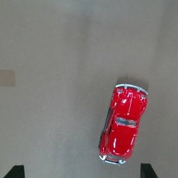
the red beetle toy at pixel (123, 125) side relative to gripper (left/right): right
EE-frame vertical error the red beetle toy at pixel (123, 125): 1.5 cm up
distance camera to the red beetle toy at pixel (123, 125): 24.9 cm
